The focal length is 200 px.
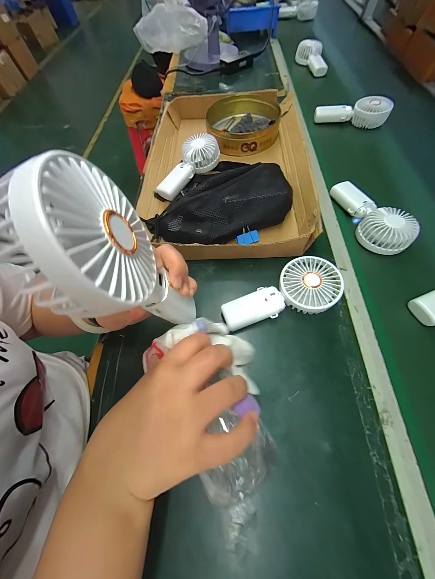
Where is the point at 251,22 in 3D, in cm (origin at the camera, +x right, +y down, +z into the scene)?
(13.2, -105.3, 78.8)

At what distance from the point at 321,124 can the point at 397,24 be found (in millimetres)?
649

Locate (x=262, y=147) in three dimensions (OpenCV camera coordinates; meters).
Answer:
(0.114, -0.357, 0.503)

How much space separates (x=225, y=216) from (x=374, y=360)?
327mm

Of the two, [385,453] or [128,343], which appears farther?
[128,343]

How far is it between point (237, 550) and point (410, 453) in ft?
0.757

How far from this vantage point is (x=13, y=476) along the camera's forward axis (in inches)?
6.17

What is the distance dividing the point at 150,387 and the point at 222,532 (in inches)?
8.23

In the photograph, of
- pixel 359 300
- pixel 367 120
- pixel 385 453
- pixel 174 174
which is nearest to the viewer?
pixel 385 453

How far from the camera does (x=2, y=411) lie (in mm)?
160

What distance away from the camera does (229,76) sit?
0.698m

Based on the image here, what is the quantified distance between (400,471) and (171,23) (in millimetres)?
1350

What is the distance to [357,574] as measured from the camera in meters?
0.199

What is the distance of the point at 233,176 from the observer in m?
0.372

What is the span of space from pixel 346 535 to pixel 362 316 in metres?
0.261

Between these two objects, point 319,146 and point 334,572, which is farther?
point 319,146

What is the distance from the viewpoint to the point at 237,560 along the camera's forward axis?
21.1cm

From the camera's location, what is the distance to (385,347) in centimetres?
34.6

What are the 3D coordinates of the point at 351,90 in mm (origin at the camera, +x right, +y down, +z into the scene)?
(509, -759, 761)

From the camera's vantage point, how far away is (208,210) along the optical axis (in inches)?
14.33

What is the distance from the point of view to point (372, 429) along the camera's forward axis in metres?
0.250

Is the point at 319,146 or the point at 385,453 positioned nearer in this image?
the point at 385,453

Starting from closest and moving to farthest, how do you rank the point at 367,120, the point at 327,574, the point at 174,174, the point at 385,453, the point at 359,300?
1. the point at 327,574
2. the point at 385,453
3. the point at 359,300
4. the point at 174,174
5. the point at 367,120
